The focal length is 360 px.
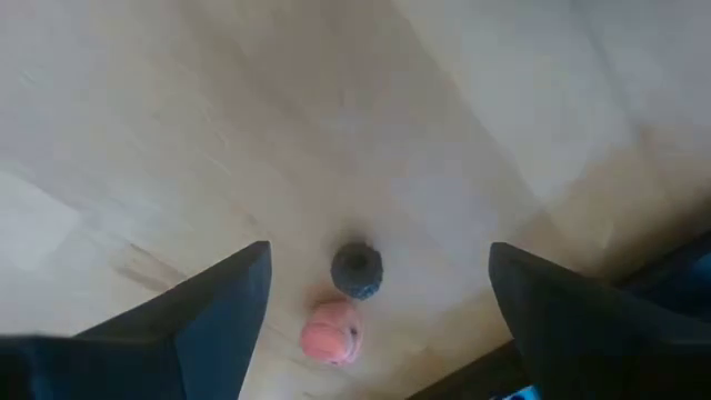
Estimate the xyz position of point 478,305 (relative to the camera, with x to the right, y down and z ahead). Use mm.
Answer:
(64, 55, 188)

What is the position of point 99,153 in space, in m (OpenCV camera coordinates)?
(-0.094, -0.016, 0.133)

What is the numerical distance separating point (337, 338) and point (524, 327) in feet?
0.32

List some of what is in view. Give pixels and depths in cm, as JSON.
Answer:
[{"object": "bench", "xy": [222, 132], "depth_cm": 13.3}]

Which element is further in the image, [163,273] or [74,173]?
[163,273]

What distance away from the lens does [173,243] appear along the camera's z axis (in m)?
0.15

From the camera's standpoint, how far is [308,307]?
18.0 cm

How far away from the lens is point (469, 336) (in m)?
0.20

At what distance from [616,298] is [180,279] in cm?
16.3

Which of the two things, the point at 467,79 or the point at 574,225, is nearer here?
the point at 467,79

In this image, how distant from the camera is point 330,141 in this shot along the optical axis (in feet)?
0.45

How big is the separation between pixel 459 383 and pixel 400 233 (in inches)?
4.32

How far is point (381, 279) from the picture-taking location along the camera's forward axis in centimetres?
16.4

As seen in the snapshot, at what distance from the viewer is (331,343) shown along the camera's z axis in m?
0.16

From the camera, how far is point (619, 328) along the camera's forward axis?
0.06 meters

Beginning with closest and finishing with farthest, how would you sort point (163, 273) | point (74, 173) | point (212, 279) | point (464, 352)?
point (212, 279) → point (74, 173) → point (163, 273) → point (464, 352)

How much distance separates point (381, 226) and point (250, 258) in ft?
0.26

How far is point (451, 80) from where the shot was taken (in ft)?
0.42
